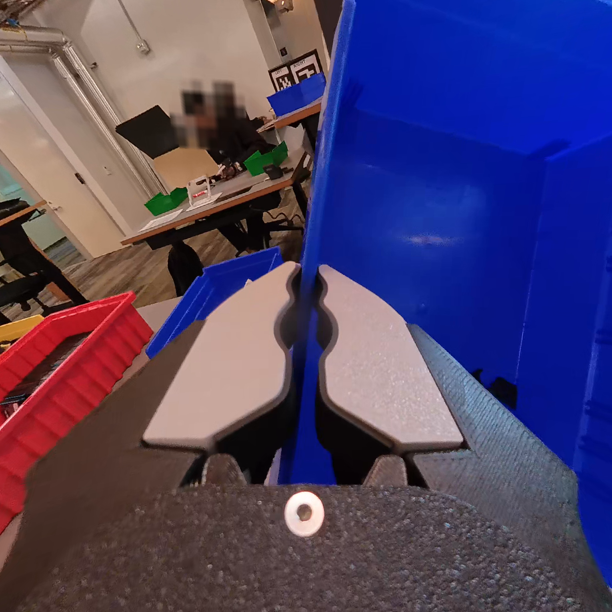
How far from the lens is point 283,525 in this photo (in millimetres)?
50

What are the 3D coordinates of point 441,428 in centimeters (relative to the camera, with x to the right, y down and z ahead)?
(2.8, 2.5, 6.7)

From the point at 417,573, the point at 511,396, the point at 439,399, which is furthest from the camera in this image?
the point at 511,396

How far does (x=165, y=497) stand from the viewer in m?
0.05

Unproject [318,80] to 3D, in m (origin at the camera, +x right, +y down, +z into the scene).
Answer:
(0.067, -1.168, 1.610)

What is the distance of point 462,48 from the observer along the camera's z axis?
171 millimetres

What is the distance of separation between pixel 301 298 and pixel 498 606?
0.304 feet

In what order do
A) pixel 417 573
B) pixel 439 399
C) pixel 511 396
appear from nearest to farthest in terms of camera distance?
pixel 417 573 < pixel 439 399 < pixel 511 396

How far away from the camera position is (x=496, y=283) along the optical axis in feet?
0.79

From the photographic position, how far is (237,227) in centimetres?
241.3

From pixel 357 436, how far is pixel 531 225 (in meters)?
0.25

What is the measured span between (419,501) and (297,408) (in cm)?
7.7

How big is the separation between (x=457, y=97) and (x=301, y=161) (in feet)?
6.19

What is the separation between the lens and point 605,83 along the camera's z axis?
176mm

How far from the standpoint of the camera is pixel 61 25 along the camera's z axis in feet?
12.57

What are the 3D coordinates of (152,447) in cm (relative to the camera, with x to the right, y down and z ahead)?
(-2.9, 2.7, 6.4)

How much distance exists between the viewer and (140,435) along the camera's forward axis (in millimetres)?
65

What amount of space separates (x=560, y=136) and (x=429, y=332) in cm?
16.4

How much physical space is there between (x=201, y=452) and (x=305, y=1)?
20.076 feet

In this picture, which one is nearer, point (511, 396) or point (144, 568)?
point (144, 568)

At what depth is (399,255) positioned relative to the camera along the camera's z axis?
0.736ft

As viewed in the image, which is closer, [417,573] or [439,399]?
[417,573]

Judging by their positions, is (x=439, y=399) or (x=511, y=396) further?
(x=511, y=396)
